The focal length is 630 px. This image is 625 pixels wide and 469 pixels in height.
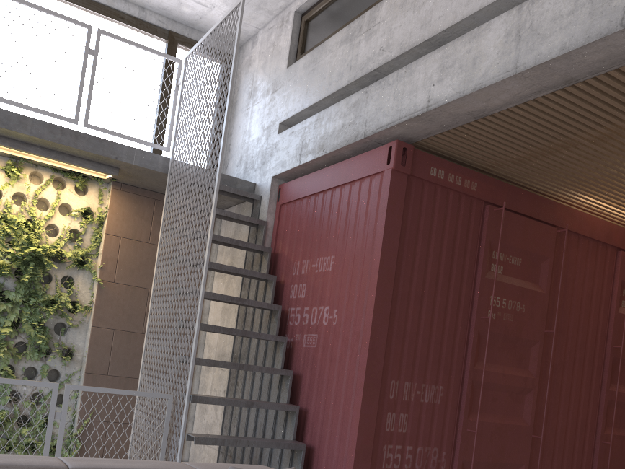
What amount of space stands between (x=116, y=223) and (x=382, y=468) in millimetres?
3963

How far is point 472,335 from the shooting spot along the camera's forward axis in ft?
17.5

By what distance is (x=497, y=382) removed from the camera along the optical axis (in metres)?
5.40

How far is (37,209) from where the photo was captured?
6.70m

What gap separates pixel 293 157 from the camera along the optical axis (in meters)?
6.33

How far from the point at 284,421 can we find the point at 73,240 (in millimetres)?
3316

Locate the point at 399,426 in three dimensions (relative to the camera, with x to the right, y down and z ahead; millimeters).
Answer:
(690, 1510, 4853)

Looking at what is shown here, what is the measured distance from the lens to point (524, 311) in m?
5.66

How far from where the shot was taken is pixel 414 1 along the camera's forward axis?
5.13 metres

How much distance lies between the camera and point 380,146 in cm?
525

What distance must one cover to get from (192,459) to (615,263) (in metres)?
5.01

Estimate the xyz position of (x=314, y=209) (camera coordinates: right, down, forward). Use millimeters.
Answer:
(19, -222, 5992)

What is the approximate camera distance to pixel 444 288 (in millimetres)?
5240

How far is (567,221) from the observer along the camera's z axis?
609cm

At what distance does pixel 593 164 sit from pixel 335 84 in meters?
2.27

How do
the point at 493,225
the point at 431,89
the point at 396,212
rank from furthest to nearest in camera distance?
the point at 493,225 → the point at 396,212 → the point at 431,89

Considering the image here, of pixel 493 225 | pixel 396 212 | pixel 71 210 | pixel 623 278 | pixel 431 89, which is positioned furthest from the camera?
pixel 71 210

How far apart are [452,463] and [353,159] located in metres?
2.70

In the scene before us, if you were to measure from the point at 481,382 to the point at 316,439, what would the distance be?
4.89ft

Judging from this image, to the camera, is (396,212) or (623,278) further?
(623,278)

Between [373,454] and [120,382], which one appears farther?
[120,382]

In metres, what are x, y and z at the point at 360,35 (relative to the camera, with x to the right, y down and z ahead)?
(0.40, -1.65, 5.72)

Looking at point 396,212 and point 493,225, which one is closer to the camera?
point 396,212
